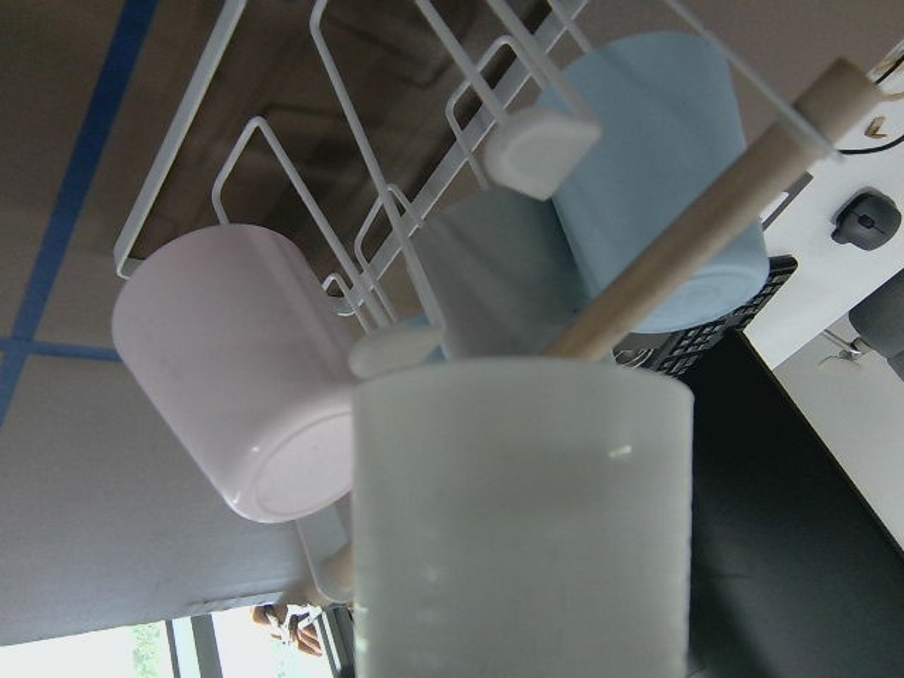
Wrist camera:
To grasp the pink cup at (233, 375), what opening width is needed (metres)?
Approximately 0.063 metres.
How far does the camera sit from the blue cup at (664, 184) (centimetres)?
It's about 20.2 centimetres away.
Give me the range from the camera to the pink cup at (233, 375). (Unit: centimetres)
Approximately 19.1 centimetres.
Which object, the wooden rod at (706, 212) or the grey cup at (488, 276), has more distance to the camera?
Looks like the grey cup.
